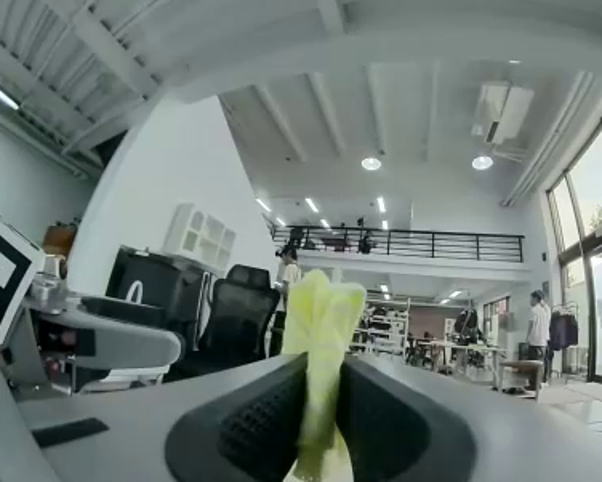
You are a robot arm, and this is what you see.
Question: depth from camera for pixel column 533, row 173
Measure in feet. Roughly is fine.
Answer: In this image, the depth of pixel column 533, row 173 is roughly 13 ft.

Question: depth from camera for pixel column 224, row 319
Measure in feet. Roughly is fine.
Answer: In this image, the depth of pixel column 224, row 319 is roughly 6 ft.

Question: depth from camera for pixel column 154, row 88
Measure in feet. Roughly is fine.
Answer: In this image, the depth of pixel column 154, row 88 is roughly 6 ft.

Question: depth from camera for pixel column 484, row 216
Measure in feet. Roughly is fine.
Answer: In this image, the depth of pixel column 484, row 216 is roughly 19 ft.

Question: depth from camera for pixel column 151, row 285
Measure in feet. Roughly is fine.
Answer: In this image, the depth of pixel column 151, row 285 is roughly 5 ft.

Question: depth from camera for pixel column 285, row 69
Measure in feet. Roughly is fine.
Answer: In this image, the depth of pixel column 285, row 69 is roughly 5 ft.

Question: Measure how far pixel column 151, row 285 and pixel column 242, row 241 are from each other. Measure in feet. Roughly is fine.
Answer: As the crow flies, pixel column 151, row 285 to pixel column 242, row 241 is 9 ft.

Question: What's the distance to pixel column 242, row 241 from the camera position (feet)? Roughly is fine.
Answer: Seen from the camera, pixel column 242, row 241 lies at a depth of 14 ft.

